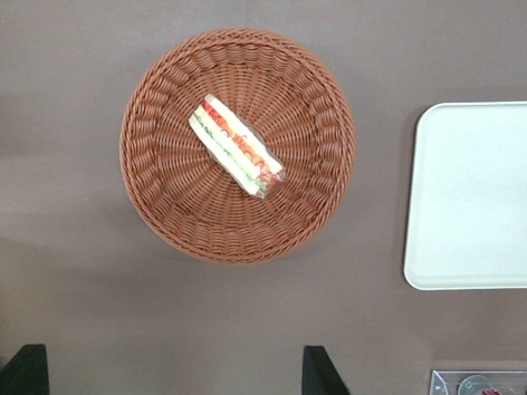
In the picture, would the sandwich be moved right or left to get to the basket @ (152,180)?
Left

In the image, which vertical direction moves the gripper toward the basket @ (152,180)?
Up

